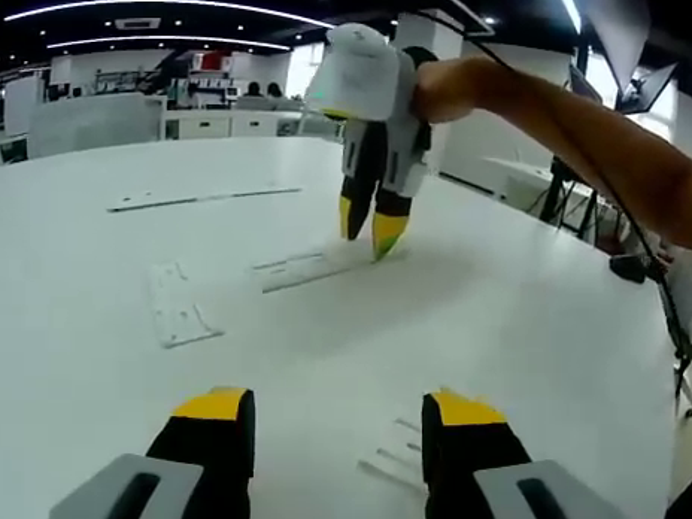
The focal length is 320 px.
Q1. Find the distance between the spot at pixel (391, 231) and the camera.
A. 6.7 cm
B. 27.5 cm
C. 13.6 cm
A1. B

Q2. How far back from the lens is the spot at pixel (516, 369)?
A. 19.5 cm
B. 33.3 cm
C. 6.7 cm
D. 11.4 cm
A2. A

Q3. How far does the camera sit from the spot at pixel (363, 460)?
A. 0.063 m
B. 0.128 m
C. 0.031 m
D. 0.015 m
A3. B

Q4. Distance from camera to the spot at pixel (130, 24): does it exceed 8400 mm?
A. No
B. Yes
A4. A

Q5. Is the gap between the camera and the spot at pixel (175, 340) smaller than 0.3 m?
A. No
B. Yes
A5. B

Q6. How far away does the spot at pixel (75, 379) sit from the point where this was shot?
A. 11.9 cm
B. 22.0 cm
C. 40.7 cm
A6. A

